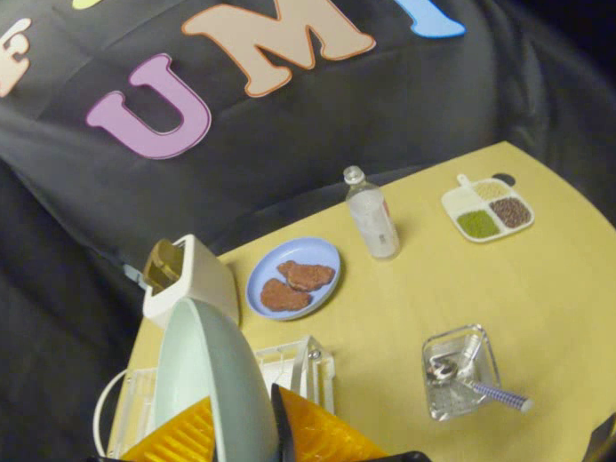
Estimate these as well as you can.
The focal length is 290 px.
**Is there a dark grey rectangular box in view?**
No

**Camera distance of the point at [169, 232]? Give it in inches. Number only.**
37

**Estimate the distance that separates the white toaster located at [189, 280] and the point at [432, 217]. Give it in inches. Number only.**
20

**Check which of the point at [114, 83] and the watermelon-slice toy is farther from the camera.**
No watermelon-slice toy in this image

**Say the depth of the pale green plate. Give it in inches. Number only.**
3

